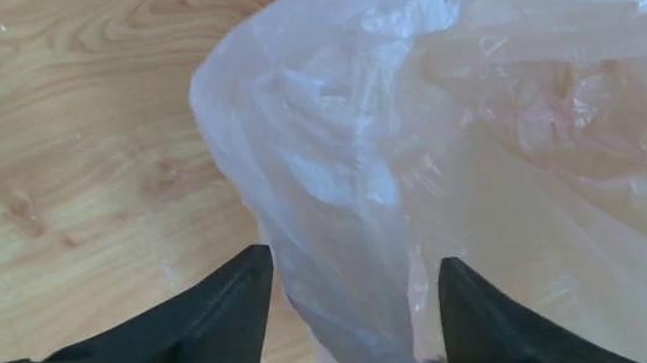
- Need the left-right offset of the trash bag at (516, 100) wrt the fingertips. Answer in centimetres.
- right: 9.5 centimetres
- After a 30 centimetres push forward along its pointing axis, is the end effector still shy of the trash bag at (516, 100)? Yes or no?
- no
